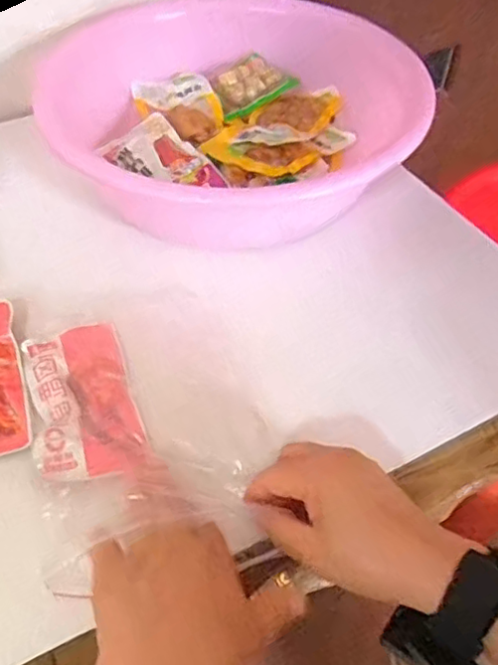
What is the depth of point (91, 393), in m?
0.44
